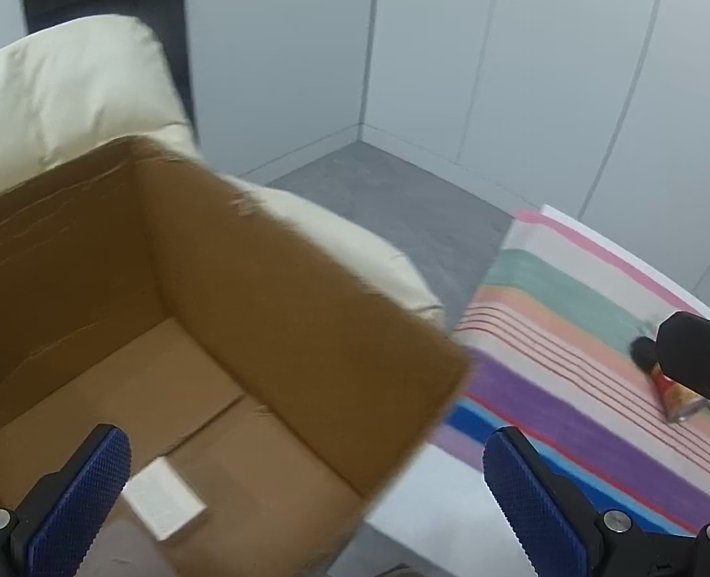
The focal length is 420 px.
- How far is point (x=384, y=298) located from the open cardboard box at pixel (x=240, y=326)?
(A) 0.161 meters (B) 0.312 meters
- (A)
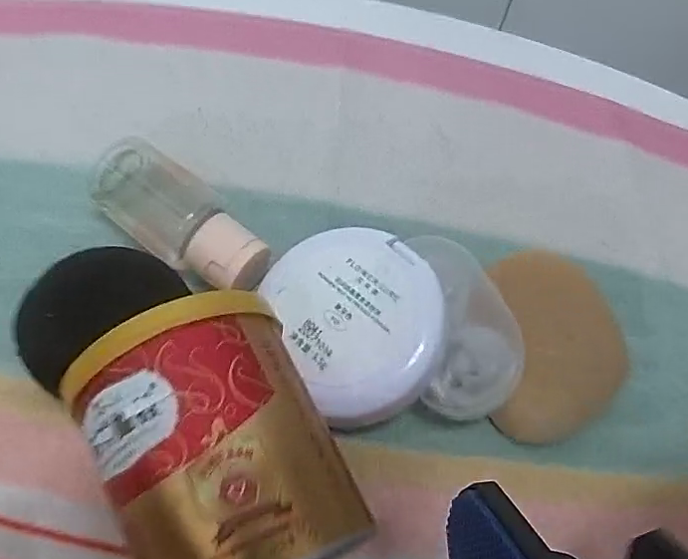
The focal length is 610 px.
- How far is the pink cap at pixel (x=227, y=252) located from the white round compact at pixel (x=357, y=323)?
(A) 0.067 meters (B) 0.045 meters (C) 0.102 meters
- (B)
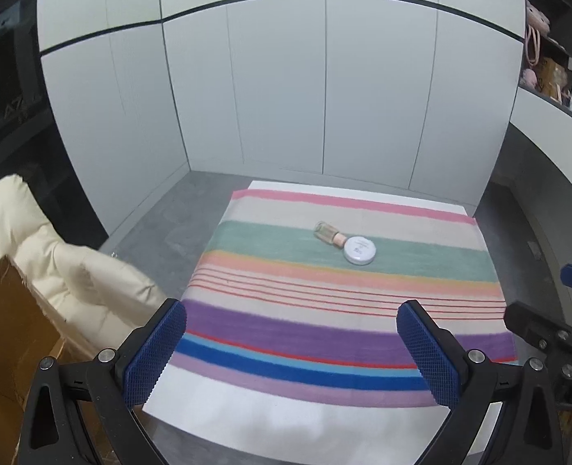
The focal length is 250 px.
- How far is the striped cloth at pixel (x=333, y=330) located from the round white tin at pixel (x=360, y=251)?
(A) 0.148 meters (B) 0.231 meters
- (A)
